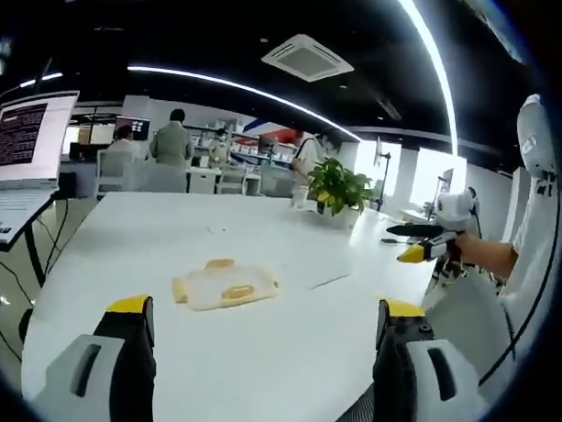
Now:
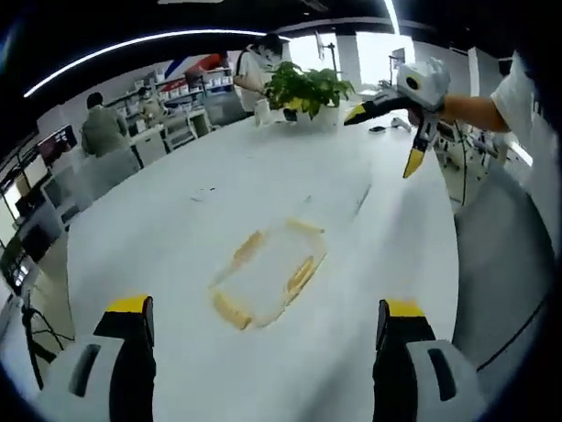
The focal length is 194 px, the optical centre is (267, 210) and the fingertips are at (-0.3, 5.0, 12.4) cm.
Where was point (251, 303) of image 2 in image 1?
[194, 293]
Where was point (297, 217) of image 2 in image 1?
[266, 268]
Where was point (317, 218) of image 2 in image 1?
[280, 277]
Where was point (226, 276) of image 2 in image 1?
[193, 274]
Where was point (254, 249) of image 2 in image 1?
[222, 269]
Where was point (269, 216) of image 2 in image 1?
[248, 259]
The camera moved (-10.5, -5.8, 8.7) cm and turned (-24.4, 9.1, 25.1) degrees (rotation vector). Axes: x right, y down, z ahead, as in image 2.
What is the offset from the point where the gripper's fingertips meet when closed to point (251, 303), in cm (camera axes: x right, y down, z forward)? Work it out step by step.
In image 1: (194, 293)
Lens distortion: too large to triangulate
Estimated depth ≈ 24.0 cm
Right of the camera ≈ -2.2 cm
Down from the camera ≈ 12.5 cm
From the fingertips = (right, down, depth) - fingertips = (-2.2, 12.5, 24.0) - (-0.3, 5.0, 12.4) = (-1.9, 7.5, 11.6) cm
Would the fingertips close on that exact spot? no
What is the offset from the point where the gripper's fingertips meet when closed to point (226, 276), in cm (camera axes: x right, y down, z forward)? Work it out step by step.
In image 1: (193, 274)
Lens distortion: too large to triangulate
Estimated depth ≈ 28.1 cm
Right of the camera ≈ -6.2 cm
Down from the camera ≈ 10.1 cm
From the fingertips = (right, down, depth) - fingertips = (-6.2, 10.1, 28.1) - (-0.3, 5.0, 12.4) = (-5.9, 5.1, 15.7) cm
Would the fingertips close on that exact spot? no
